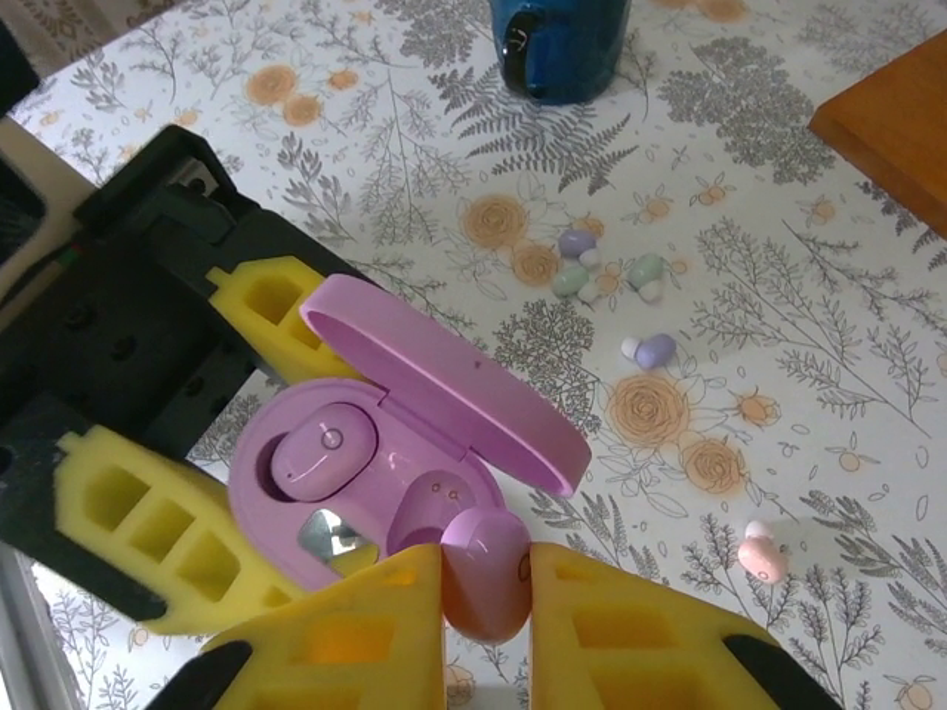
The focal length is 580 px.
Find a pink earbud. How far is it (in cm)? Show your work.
Position in the image: (484, 543)
Opposite edges: (486, 508), (486, 642)
Size in pixels = 642 - 508 = 134 px
Actual size ~ 2.1 cm
Depth = focal length * actual size / size in pixels = 580 * 2.1 / 134 = 9.1 cm
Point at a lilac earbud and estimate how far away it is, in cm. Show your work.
Position in the image: (333, 444)
Opposite edges: (280, 489), (368, 417)
Size in pixels = sqrt((368 - 280)**2 + (489 - 417)**2) = 114 px
Actual size ~ 2.2 cm
Depth = focal length * actual size / size in pixels = 580 * 2.2 / 114 = 11.2 cm
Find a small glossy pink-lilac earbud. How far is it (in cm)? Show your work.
Position in the image: (761, 558)
Opposite edges: (741, 565), (774, 546)
Size in pixels = sqrt((774 - 741)**2 + (565 - 546)**2) = 38 px
Actual size ~ 1.7 cm
Depth = focal length * actual size / size in pixels = 580 * 1.7 / 38 = 25.9 cm
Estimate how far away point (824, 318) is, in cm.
31.0
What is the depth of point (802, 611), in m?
0.257
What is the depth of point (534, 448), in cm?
9.0
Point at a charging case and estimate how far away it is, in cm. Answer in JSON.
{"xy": [449, 391], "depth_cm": 8.9}
